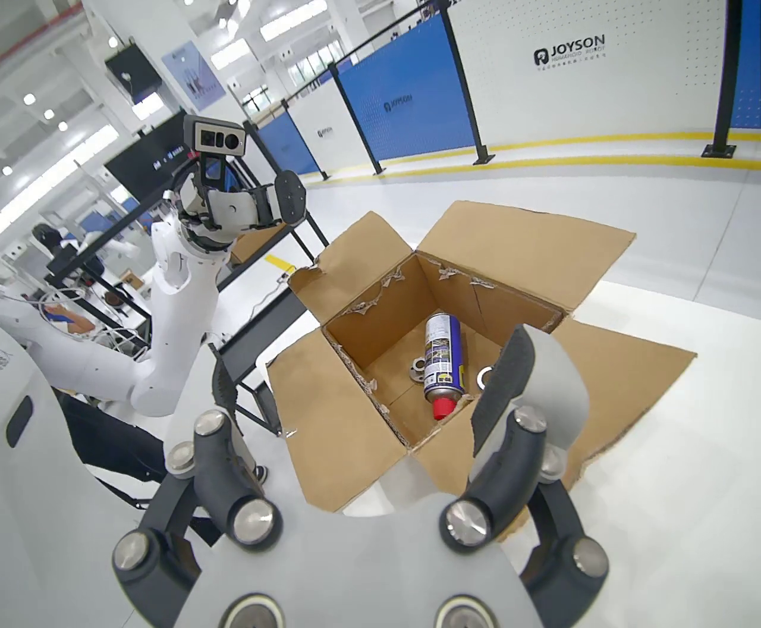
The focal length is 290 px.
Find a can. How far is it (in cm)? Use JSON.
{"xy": [443, 363], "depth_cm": 46.9}
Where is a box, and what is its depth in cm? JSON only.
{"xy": [475, 250], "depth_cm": 45.7}
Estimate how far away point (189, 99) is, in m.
3.419
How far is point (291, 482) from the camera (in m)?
1.151
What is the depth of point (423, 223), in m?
2.150
